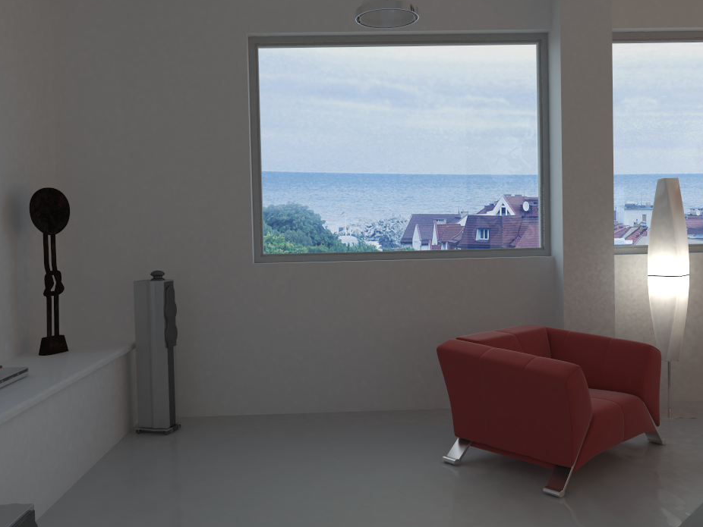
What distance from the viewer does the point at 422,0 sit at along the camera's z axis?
5249 mm

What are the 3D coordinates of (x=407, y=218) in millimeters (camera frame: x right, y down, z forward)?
(453, -370, 5449)

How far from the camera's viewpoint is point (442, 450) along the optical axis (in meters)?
4.37

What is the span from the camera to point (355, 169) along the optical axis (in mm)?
5424

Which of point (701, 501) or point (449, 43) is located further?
point (449, 43)

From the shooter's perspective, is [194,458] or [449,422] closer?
[194,458]

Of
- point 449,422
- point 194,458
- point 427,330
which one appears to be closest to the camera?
point 194,458

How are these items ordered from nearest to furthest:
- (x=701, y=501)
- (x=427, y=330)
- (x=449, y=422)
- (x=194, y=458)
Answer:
(x=701, y=501), (x=194, y=458), (x=449, y=422), (x=427, y=330)

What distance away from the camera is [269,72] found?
5.37 metres

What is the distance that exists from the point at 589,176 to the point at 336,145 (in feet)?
6.51

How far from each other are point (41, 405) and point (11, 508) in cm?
94

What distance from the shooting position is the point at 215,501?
3634mm

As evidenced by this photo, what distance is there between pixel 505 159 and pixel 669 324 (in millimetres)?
1771

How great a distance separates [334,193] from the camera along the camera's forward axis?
543 centimetres

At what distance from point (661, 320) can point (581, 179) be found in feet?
3.98

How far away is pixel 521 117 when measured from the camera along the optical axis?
5.44 m

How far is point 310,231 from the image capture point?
544 cm

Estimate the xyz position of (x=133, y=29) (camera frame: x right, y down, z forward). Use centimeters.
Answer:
(-168, -182, 520)

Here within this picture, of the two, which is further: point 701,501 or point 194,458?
point 194,458

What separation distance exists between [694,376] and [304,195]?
348 cm

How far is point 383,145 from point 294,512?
3.02 m

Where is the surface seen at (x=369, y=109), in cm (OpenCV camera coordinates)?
(14, -124, 540)

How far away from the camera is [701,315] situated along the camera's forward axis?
17.8 feet
